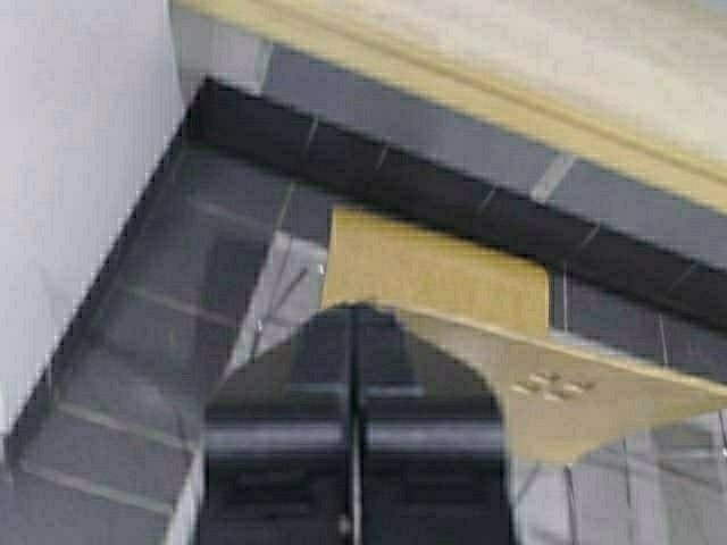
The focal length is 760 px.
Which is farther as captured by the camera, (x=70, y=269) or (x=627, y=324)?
(x=627, y=324)

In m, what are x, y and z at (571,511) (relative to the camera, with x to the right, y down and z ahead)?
(0.419, 0.440, 1.507)

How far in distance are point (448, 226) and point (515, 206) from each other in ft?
0.54

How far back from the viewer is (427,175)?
1706 mm

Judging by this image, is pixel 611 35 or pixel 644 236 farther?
pixel 644 236

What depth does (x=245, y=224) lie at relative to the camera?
164.6 cm

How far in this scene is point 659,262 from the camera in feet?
5.93

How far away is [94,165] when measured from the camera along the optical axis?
40.92 inches

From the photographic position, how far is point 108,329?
1406mm

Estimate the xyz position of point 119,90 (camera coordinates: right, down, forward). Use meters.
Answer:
(-0.331, -0.276, 1.024)

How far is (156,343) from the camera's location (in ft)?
4.68

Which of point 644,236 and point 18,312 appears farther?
point 644,236

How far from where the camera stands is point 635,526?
4.916ft

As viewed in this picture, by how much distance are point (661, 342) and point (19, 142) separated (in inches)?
60.94

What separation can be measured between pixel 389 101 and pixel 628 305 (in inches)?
31.66

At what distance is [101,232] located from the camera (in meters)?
1.21

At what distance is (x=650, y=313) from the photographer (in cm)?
188.3

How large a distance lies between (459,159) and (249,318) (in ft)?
1.90

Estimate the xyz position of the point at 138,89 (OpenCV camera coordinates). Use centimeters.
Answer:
(-33.2, -30.2, 111.2)

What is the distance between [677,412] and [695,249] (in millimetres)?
1081

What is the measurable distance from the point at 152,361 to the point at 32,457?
267 millimetres
